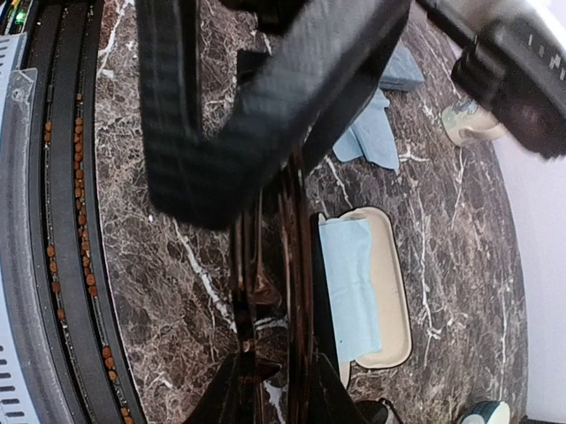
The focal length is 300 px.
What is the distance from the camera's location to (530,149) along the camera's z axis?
0.296 feet

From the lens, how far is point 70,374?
0.563 ft

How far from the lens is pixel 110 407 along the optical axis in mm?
177

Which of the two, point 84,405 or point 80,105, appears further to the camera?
point 80,105

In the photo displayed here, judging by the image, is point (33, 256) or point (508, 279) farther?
point (508, 279)

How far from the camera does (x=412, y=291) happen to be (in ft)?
1.07

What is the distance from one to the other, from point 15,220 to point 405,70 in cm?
47.7

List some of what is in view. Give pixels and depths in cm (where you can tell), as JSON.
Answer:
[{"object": "open case", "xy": [395, 268], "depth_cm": 26.3}, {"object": "thin brownish-framed sunglasses", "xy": [276, 266]}, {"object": "blue cloth", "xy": [358, 283], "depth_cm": 27.7}]

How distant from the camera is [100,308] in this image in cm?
19.5

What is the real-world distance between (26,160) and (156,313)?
164mm

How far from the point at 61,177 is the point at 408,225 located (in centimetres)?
36.6

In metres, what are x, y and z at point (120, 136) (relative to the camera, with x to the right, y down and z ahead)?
(-0.130, -0.064, 0.228)

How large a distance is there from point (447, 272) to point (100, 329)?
409 mm

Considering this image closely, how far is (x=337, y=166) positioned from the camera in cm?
31.6

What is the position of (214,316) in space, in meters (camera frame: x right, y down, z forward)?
(-0.048, 0.083, 0.231)

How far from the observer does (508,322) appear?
0.43m

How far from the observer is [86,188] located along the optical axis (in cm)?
20.8

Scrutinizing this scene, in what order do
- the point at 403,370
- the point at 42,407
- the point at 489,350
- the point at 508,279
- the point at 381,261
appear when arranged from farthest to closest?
the point at 508,279 → the point at 489,350 → the point at 403,370 → the point at 381,261 → the point at 42,407
